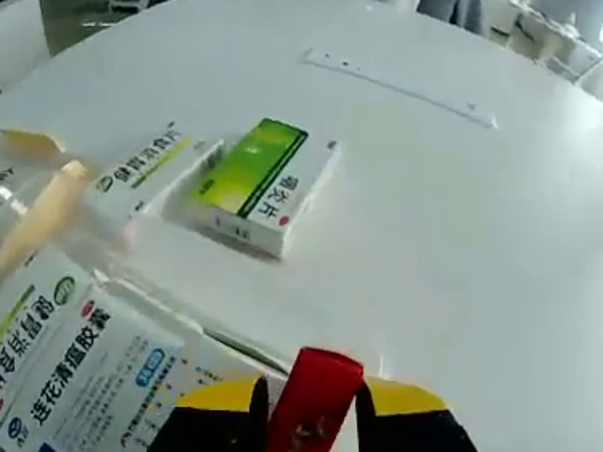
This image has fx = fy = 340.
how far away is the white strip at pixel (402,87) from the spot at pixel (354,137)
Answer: The straight-line distance between the spot at pixel (354,137) and the white strip at pixel (402,87) is 165 mm.
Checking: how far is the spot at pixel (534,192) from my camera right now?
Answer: The z-distance from the camera to the spot at pixel (534,192) is 335 mm.
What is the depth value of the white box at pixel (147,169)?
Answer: From where the picture was taken, the white box at pixel (147,169) is about 245 mm away.
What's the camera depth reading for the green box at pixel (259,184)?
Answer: The estimated depth of the green box at pixel (259,184) from the camera is 245 mm.
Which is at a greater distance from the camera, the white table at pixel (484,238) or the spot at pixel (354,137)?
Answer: As for the white table at pixel (484,238) and the spot at pixel (354,137), the farther away is the spot at pixel (354,137).
